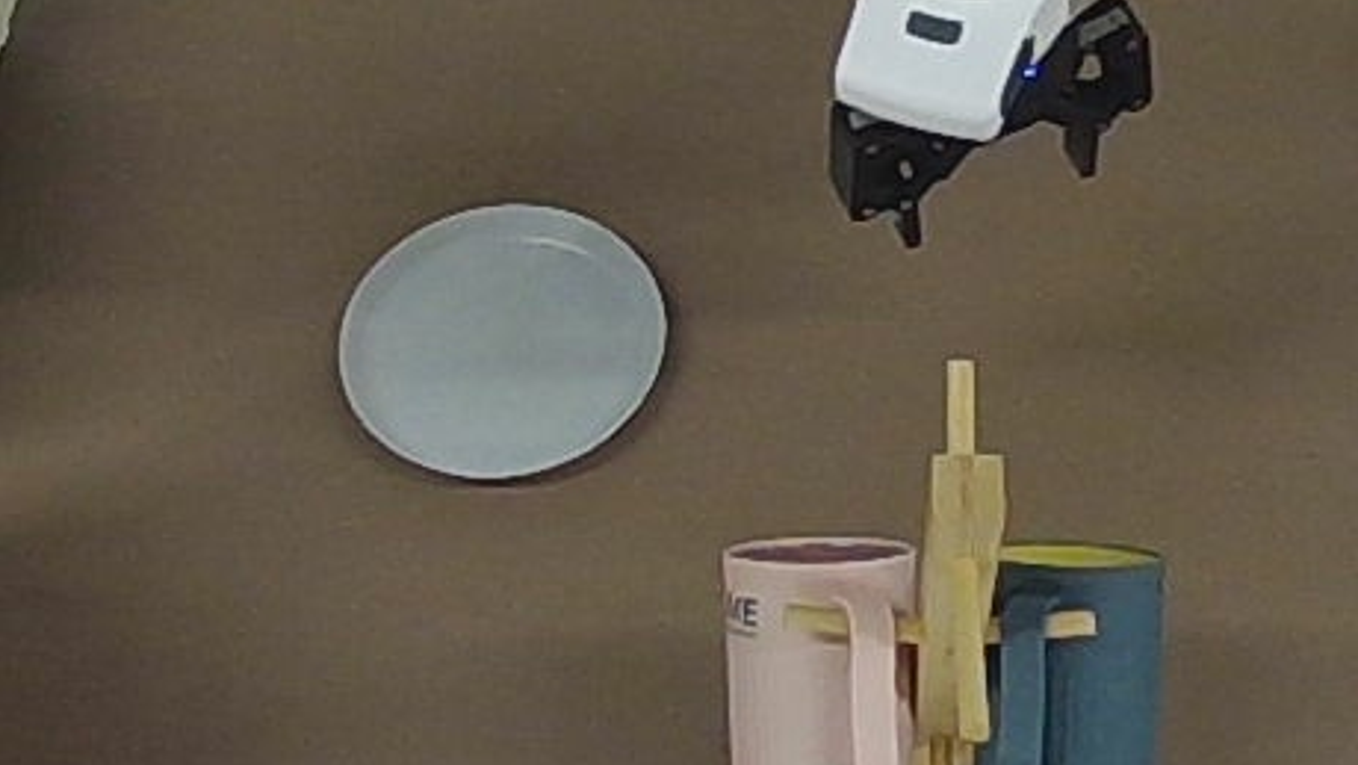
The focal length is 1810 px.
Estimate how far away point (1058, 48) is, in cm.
74.9
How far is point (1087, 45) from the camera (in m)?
0.81
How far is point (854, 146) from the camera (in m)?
0.79
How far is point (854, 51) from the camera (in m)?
0.69
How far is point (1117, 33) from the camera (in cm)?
80.0
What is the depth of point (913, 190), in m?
0.83
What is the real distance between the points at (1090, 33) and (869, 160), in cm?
11.5
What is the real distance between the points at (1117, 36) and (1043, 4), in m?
0.12
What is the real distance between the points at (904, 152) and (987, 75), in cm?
14.8
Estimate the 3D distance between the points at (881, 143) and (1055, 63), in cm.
8.4
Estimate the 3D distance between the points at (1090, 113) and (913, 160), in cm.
8.9
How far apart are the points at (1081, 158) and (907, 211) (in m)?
0.09
